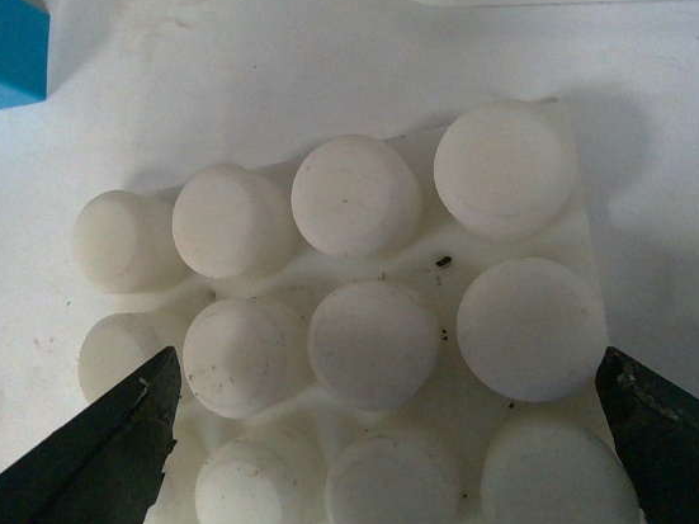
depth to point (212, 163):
15.1 centimeters
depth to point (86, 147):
17.0 centimeters
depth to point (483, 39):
12.4 centimeters
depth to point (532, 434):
8.9 centimeters
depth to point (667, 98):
11.0 centimeters
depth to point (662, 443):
8.2 centimeters
